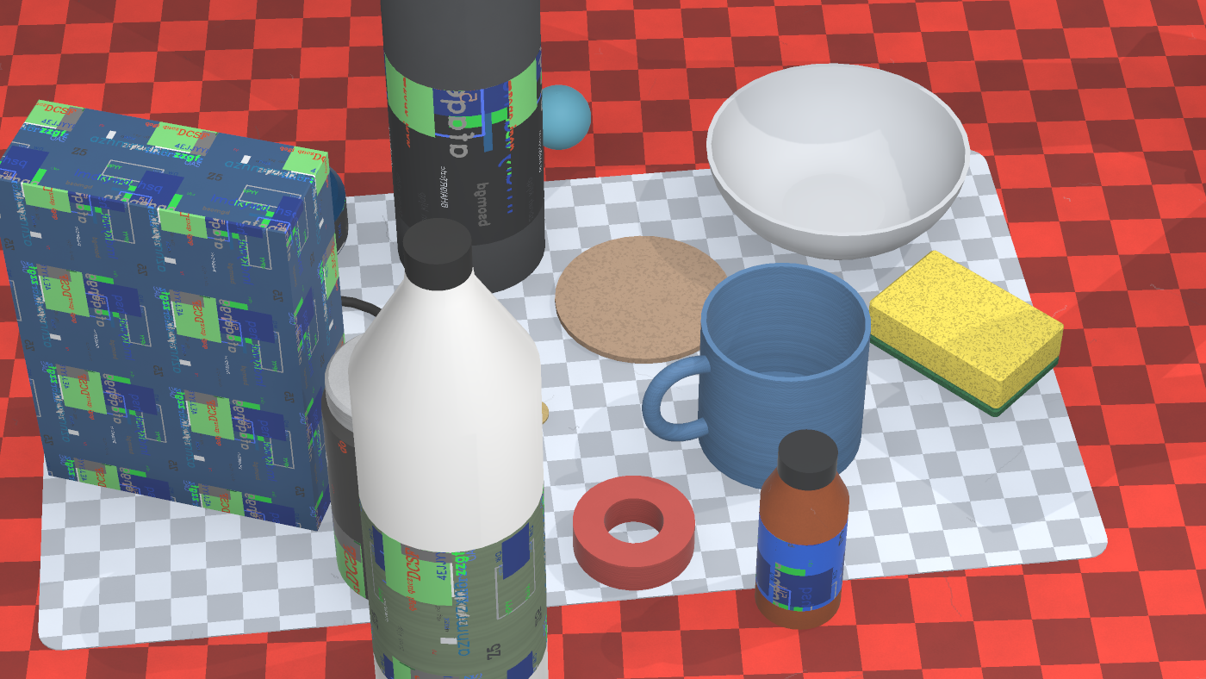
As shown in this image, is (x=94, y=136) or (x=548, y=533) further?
(x=548, y=533)

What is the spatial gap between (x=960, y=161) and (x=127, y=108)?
1.712ft

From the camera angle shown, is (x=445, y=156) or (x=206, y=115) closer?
(x=445, y=156)

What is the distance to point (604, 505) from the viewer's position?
5.014 ft

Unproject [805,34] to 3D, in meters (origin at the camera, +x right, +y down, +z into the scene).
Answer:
(0.131, -0.197, 1.846)

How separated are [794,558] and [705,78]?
1.497 feet

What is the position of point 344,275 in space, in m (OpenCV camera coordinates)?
(-0.153, -0.038, 1.684)

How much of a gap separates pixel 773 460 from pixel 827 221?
219mm

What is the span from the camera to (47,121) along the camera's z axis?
56.94 inches

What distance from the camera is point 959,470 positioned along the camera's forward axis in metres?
1.57

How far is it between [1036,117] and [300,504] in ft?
1.82

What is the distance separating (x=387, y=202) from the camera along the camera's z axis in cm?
173.0

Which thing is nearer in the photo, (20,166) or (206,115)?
(20,166)

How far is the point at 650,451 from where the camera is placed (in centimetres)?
158.3

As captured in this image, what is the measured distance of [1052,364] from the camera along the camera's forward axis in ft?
5.33

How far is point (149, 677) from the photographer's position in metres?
1.47

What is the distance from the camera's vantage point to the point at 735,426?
1538 mm
